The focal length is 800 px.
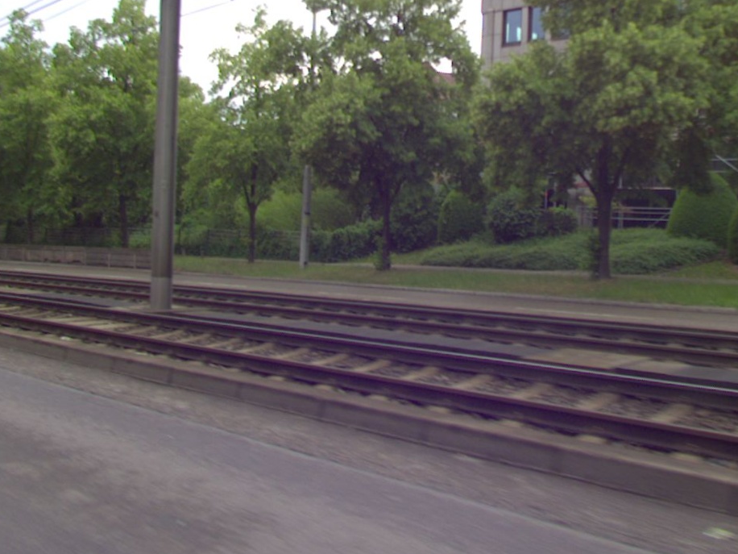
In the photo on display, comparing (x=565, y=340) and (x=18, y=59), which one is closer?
(x=565, y=340)

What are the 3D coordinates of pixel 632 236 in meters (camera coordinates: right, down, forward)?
(10.21, -1.53, 30.78)

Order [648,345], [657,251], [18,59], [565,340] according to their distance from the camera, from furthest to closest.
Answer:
[18,59], [657,251], [565,340], [648,345]

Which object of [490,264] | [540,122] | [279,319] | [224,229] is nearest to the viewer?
[279,319]

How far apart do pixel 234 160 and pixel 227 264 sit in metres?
10.1

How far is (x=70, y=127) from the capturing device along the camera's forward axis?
1364 inches

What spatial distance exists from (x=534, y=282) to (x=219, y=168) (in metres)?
12.1

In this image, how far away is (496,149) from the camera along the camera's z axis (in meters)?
23.6

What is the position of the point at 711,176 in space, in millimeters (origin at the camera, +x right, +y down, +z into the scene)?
(8996, -2564, 20605)

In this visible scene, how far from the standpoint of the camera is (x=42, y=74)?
4499 centimetres

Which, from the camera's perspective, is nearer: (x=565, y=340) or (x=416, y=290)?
(x=565, y=340)

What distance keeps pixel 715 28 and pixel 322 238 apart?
18.8 m

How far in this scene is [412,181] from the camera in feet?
85.0

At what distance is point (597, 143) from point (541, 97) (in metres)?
1.77

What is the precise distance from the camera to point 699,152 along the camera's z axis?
20545 mm

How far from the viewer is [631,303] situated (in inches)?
744

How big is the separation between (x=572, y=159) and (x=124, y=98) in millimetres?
22787

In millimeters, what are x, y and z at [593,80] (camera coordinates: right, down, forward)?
(5345, -4529, 18588)

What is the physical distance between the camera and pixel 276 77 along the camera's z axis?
27558mm

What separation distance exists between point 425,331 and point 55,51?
33.1 meters

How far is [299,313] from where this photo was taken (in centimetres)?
1495

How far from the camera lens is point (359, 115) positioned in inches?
905
